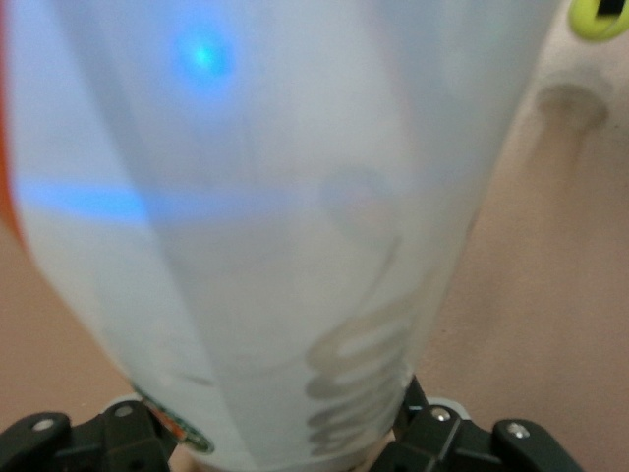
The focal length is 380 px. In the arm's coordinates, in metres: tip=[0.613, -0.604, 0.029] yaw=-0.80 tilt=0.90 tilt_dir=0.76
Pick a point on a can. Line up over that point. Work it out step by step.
Can: at (274, 217)
Spot straight below the gripper: (293, 384)
Error right in the picture ~ -0.009 m
Error up in the picture ~ 0.065 m
Picture right, in the arm's axes = (cos(yaw), sin(yaw)) = (cos(-0.80), sin(-0.80)) = (0.697, -0.717)
Picture up, in the arm's axes = (-sin(yaw), cos(yaw)) = (0.717, 0.697)
Move = error right * picture right + error up * picture up = -0.009 * (0.697, -0.717) + 0.065 * (0.717, 0.697) = (0.040, 0.052) m
Target = tip + move = (0.613, -0.604) + (0.040, 0.052) = (0.653, -0.552) m
Length of the move = sqrt(0.040**2 + 0.052**2) = 0.066 m
Lined up to begin with (within 0.02 m)? 0.066 >= 0.02, so no
